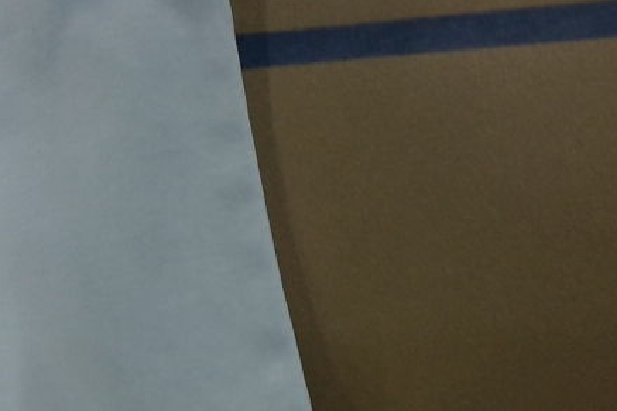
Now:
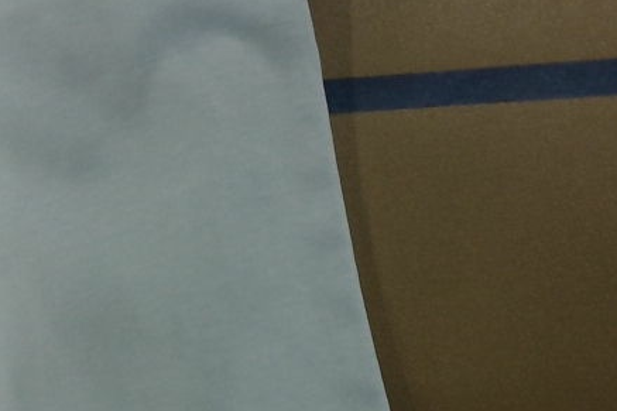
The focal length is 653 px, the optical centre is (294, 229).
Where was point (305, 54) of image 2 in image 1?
[216, 6]
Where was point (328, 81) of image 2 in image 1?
[241, 36]
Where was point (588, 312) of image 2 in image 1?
[494, 260]
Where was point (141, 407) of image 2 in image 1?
[54, 363]
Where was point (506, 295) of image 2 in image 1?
[414, 245]
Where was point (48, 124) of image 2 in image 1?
out of view
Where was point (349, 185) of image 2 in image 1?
[261, 138]
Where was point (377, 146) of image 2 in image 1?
[289, 98]
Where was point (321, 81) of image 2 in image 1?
[233, 35]
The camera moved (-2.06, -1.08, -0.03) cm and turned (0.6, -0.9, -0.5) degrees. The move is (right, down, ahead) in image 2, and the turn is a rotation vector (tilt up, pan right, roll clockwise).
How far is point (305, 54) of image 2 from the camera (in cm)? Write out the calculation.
Match in image 1: (216, 6)
Lens distortion: small
With the camera's turn undone = (216, 6) rotated by (-0.6, 0.9, 0.5) degrees = (229, 13)
Shift in x = 229 - 305 = -76 px
Pixels from centre = 229 - 294 = -65 px
Depth = (focal length · move right - pixels from centre · move ahead) / shift = (653 · (-2.06) - (-65) · (-0.03)) / (-76) = (-1345.18 - 1.95) / (-76) = -1347.13 / (-76) = 17.7 cm
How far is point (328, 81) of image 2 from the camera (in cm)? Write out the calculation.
Match in image 1: (241, 36)
Lens distortion: small
With the camera's turn undone = (241, 36) rotated by (-0.6, 0.9, 0.5) degrees = (253, 43)
Shift in x = 253 - 328 = -75 px
Pixels from centre = 253 - 294 = -41 px
Depth = (focal length · move right - pixels from centre · move ahead) / shift = (653 · (-2.06) - (-41) · (-0.03)) / (-75) = (-1345.18 - 1.23) / (-75) = -1346.41 / (-75) = 18.0 cm
